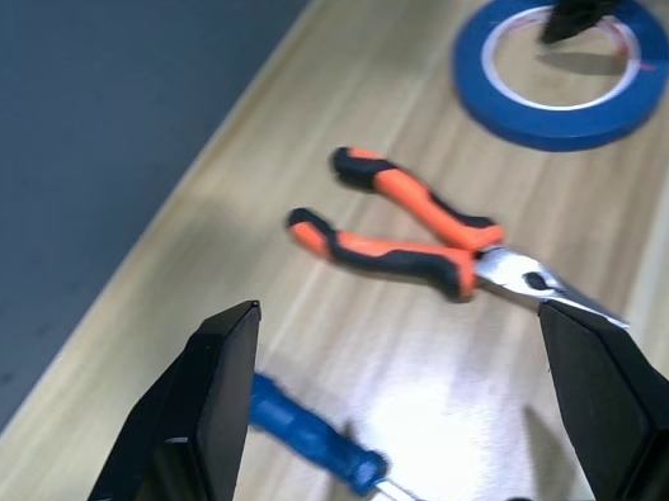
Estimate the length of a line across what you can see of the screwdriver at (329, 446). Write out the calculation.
True span: about 1.5 cm
Endpoints: (317, 465), (339, 432)
Apparent span = sqrt((339 - 317)^2 + (465 - 432)^2) = 40 px
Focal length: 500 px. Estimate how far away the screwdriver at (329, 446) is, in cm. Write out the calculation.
Depth = focal length * true span / apparent span = 500 * 1.5 / 40 = 18.8 cm
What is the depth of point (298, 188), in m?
0.269
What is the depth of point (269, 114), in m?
0.295
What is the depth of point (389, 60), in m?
0.302
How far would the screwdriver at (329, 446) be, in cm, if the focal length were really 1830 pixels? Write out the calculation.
Depth = focal length * true span / apparent span = 1830 * 1.5 / 40 = 68.6 cm
